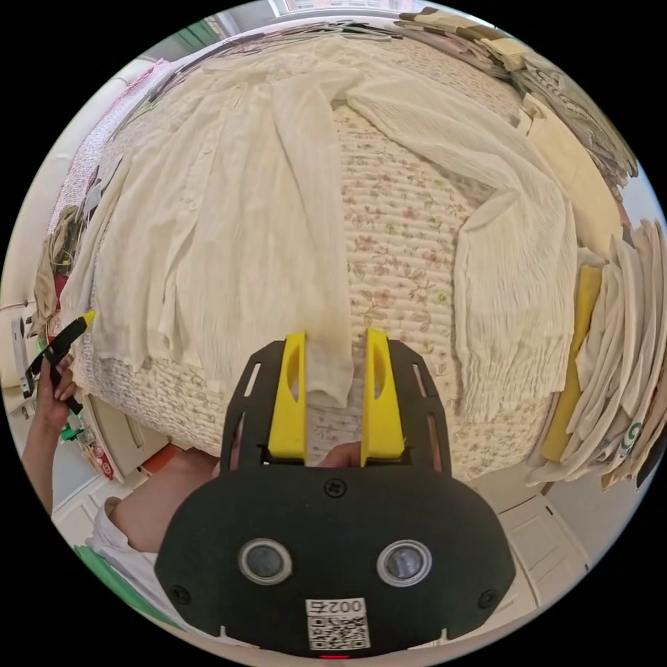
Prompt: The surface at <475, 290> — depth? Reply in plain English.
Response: Roughly 15.5 centimeters.

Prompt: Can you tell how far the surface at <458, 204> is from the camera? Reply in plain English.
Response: Approximately 14.2 centimeters.

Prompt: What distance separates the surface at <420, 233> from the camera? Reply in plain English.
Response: Roughly 14.9 centimeters.

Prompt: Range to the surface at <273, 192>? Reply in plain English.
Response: Depth: 15.9 centimeters.

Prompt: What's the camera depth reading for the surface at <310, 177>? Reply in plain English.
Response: It's 14.9 centimeters away.

